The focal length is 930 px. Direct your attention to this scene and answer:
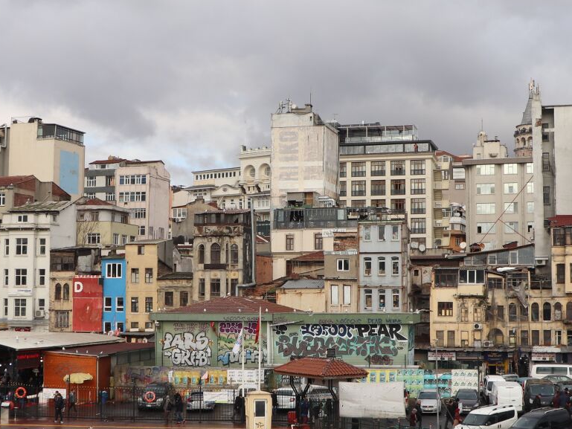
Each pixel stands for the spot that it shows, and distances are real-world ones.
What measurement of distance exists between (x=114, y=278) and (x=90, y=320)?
404 centimetres

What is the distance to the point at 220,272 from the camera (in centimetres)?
7812

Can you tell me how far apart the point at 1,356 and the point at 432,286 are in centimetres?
3241

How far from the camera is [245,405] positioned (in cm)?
4690

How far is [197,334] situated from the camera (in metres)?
60.8

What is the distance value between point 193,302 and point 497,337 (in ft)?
76.7

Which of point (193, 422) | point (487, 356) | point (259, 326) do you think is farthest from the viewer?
point (487, 356)

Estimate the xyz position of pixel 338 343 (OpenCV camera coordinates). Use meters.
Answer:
(3.48, 8.47, 61.29)

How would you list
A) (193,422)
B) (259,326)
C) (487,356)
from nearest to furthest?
(193,422) < (259,326) < (487,356)

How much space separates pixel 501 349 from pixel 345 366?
2612 cm

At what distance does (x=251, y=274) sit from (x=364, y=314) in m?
20.5

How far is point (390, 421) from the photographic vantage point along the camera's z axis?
44.7 metres

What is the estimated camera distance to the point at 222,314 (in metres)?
60.0

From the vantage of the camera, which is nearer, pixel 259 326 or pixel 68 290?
pixel 259 326

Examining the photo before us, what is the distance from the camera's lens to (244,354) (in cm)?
5989

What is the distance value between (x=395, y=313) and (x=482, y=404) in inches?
563

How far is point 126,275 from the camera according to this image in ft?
261

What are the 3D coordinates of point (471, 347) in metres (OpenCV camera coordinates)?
(14.01, 10.07, 70.18)

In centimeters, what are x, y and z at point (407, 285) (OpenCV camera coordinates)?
(1001, 580, 7622)

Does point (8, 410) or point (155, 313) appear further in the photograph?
point (155, 313)

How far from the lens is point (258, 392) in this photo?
145 ft

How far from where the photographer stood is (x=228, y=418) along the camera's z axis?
4690 cm
